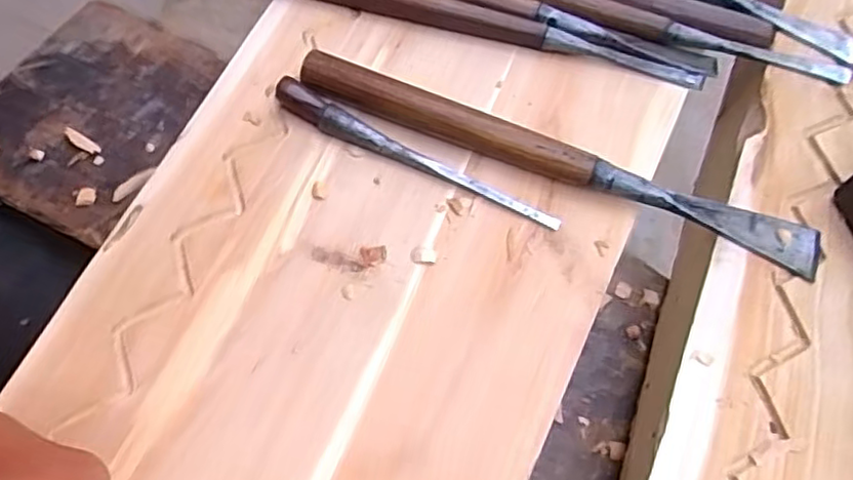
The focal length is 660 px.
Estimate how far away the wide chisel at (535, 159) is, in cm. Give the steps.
Edge pixels: (304, 60), (820, 260)
Real size: about 25.8 cm
Size in the image = sqrt((820 - 304)^2 + (260 - 60)^2) = 553 px
Distance from the camera = focal length * real size / size in the image = 660 * 25.8 / 553 = 30.8 cm
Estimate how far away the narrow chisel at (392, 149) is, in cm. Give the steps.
Edge pixels: (277, 83), (555, 230)
Real size: about 14.6 cm
Size in the image = sqrt((555 - 277)^2 + (230 - 83)^2) = 314 px
Distance from the camera = focal length * real size / size in the image = 660 * 14.6 / 314 = 30.7 cm
